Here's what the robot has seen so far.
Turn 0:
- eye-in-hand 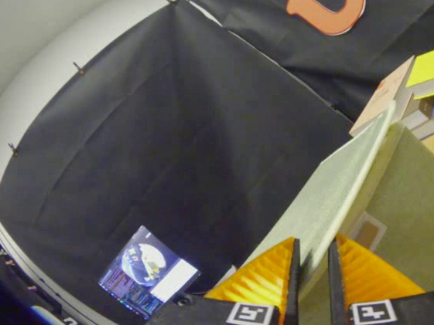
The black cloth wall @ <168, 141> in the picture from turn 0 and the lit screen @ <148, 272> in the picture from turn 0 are sixty-seven centimetres apart.
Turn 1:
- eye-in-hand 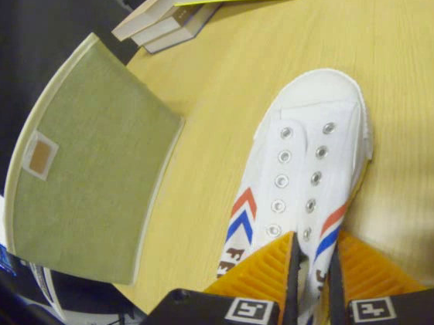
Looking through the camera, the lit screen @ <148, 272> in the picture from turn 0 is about ninety-six centimetres away.
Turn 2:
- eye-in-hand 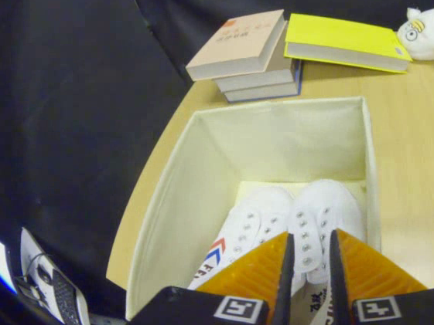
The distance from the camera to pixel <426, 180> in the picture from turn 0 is seventeen centimetres.
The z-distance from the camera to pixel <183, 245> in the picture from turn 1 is twenty-four centimetres.
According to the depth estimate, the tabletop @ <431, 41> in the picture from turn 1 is fifteen centimetres from the camera.
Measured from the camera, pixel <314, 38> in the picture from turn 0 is eighty-five centimetres away.
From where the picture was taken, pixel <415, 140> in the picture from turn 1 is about fourteen centimetres away.
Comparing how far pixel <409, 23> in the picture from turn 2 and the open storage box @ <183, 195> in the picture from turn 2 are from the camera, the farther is pixel <409, 23> in the picture from turn 2.
